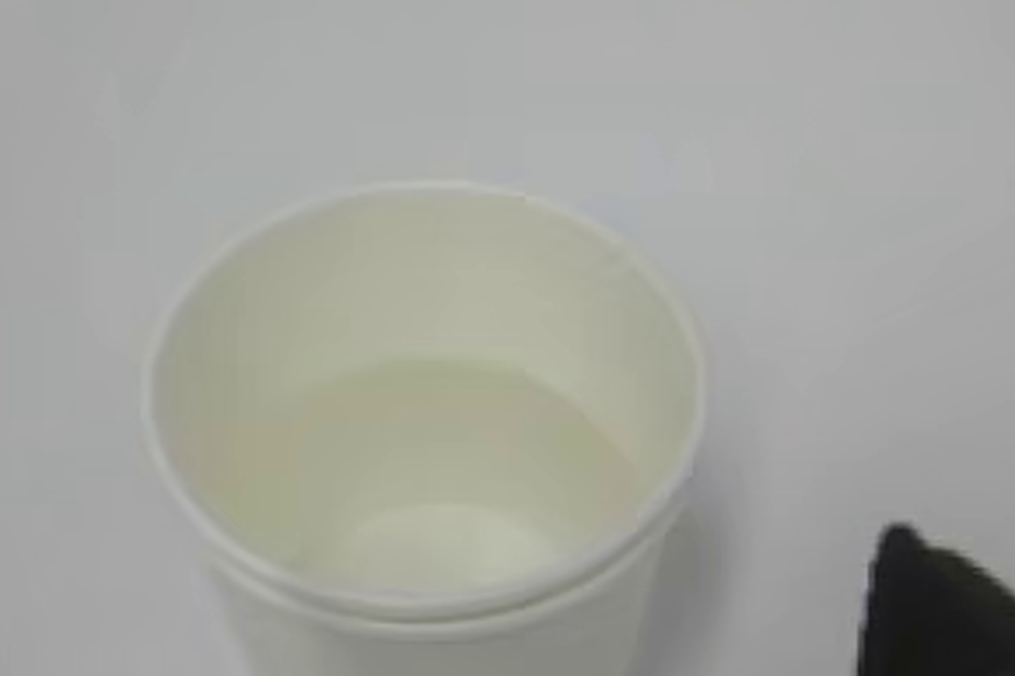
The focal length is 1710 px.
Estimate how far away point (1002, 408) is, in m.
0.333
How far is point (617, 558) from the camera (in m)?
0.215
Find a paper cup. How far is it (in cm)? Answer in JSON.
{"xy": [425, 397], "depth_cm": 28.0}
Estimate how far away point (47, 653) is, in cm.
30.5
